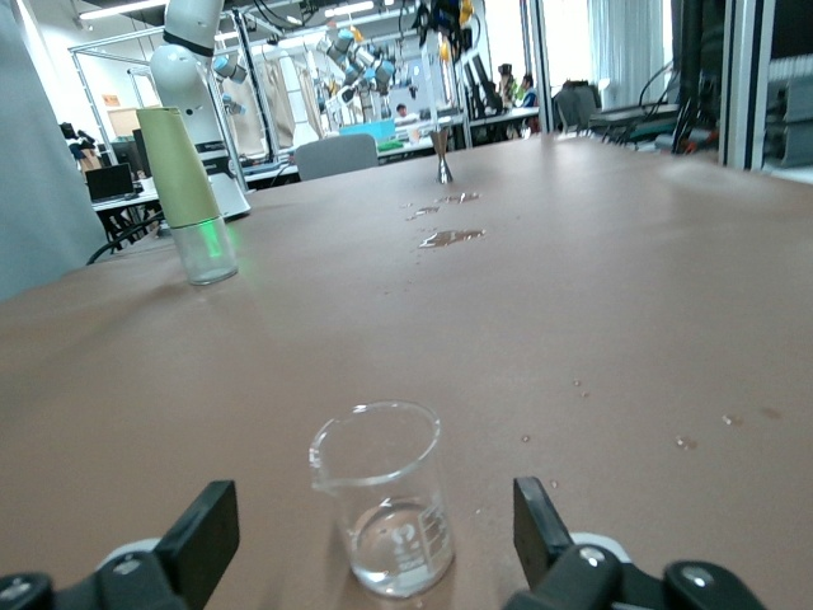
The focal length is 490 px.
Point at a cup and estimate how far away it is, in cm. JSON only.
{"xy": [374, 456], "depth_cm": 20.6}
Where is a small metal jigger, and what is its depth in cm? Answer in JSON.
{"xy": [438, 136], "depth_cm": 116.0}
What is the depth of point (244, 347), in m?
0.448
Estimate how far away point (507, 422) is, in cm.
27.5
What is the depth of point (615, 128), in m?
1.391
